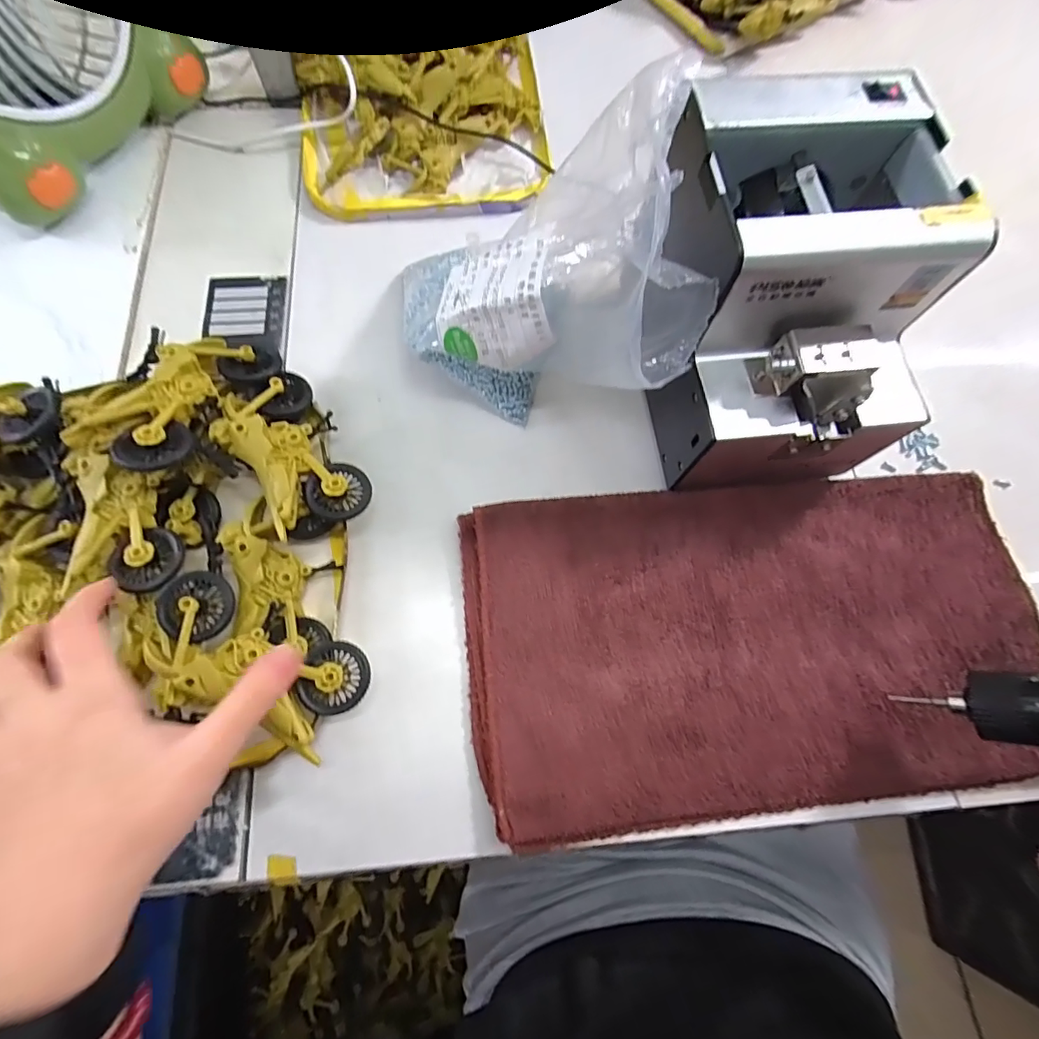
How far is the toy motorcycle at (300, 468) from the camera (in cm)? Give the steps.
Opposite edges: (270, 379), (359, 515)
Real size: about 10.3 cm
Size in the image = sqrt((359 - 270)^2 + (515 - 379)^2) = 163 px
Focal length: about 500 px
Depth = focal length * real size / size in the image = 500 * 10.3 / 163 = 31.6 cm
